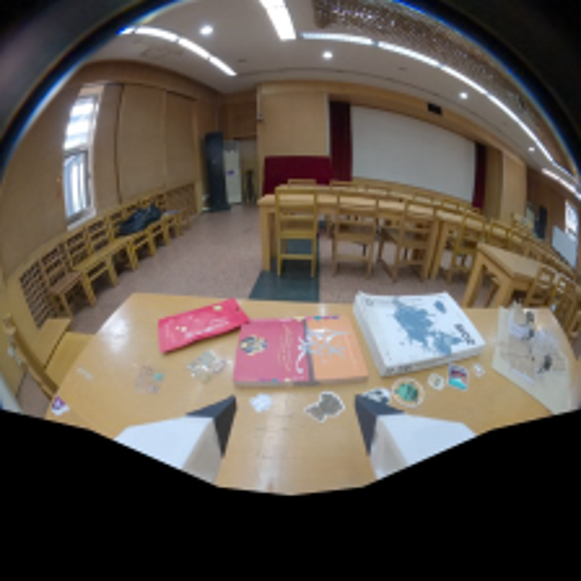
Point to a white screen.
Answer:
(413,154)

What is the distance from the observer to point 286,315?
54.0 centimetres

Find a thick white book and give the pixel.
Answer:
(418,330)

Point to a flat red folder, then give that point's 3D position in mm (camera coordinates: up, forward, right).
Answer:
(201, 325), at (-76, 483, -203)

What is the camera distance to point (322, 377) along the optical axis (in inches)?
14.43

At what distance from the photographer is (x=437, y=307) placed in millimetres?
495

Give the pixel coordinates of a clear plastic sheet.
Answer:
(535,351)

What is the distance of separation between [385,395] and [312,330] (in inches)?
7.93

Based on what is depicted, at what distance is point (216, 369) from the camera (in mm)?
393

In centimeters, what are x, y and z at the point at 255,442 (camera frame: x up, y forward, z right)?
(-21.8, 27.3, -5.1)

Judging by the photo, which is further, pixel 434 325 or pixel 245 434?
pixel 434 325

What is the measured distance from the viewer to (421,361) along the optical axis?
36.1 centimetres

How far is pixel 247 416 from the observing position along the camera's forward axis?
0.31 meters

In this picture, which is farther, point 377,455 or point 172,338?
point 172,338

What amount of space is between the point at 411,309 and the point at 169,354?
556 millimetres

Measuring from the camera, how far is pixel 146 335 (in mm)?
459

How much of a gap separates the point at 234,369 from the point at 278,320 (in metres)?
0.16

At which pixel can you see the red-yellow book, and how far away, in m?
(299, 351), 0.419 m

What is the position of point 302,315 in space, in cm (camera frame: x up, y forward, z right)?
(-5.5, 53.8, 2.7)

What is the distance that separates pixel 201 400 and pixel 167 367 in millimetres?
116

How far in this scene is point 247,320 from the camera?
498 mm

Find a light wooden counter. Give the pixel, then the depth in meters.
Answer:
(118,364), 0.372 meters

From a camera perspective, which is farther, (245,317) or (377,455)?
(245,317)
